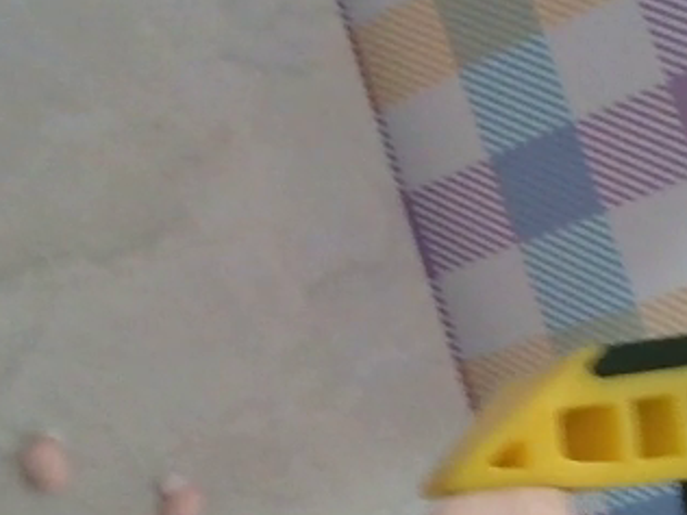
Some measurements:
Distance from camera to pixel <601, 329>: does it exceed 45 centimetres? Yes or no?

Yes.

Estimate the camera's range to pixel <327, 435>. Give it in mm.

It's roughly 561 millimetres from the lens.

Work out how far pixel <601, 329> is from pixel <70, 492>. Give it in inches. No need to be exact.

~21 inches

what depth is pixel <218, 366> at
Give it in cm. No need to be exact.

49 centimetres from the camera.

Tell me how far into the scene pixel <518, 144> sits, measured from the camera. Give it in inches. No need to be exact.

It's about 32 inches away.

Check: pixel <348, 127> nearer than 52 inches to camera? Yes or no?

Yes.

